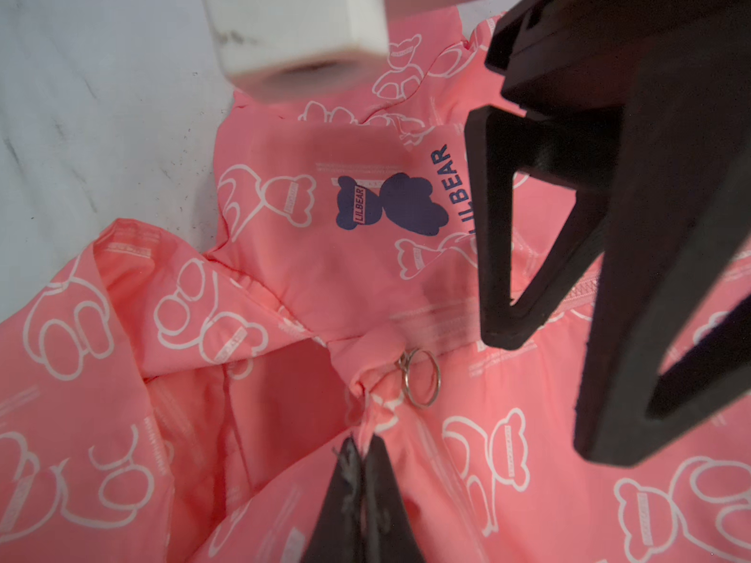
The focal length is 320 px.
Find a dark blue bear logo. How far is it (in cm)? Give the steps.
Position in the image: (405, 202)
Opposite edges: (337, 198), (441, 206)
Size in the image = sqrt((441 - 337)^2 + (206 - 198)^2) = 104 px
True size: about 6.6 cm
Depth = focal length * true size / size in the image = 320 * 6.6 / 104 = 20.3 cm
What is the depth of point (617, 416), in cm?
7.1
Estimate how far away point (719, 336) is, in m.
0.072
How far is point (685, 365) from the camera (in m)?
0.074
